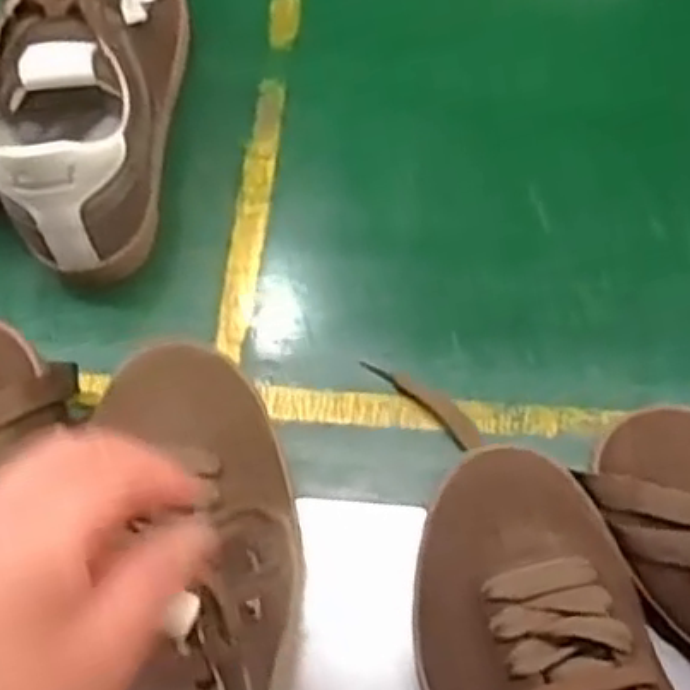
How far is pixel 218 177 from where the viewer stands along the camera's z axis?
634mm

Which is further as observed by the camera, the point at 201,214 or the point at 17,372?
the point at 201,214

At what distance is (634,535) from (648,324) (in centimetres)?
16.1

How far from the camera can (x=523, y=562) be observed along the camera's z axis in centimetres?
41.5

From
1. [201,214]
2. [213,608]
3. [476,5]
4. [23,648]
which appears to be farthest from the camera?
[476,5]

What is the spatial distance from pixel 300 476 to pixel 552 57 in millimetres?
890

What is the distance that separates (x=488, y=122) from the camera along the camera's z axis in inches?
52.92

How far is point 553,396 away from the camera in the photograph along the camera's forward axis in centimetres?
54.4

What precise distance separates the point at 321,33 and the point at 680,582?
1.039 m

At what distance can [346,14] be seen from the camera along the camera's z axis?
1312 millimetres

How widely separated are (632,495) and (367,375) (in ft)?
0.567

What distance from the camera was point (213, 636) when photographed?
377 mm

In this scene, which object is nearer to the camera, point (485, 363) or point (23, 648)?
point (23, 648)

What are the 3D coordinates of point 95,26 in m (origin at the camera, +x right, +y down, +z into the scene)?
(-0.126, -0.161, 0.559)

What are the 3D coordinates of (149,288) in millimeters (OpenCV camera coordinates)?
(-109, -30, 599)

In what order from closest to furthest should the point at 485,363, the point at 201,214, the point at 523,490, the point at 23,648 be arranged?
the point at 23,648, the point at 523,490, the point at 485,363, the point at 201,214

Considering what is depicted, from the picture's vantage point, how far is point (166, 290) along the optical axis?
59.7cm

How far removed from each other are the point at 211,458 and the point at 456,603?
0.123m

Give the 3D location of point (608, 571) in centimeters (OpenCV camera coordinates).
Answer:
(11.1, 9.5, 41.4)

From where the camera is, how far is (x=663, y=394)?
54.3 centimetres

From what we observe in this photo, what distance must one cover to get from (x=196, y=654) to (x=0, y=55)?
354 mm

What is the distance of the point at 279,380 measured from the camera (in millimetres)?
557

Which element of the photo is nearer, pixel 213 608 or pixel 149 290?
pixel 213 608
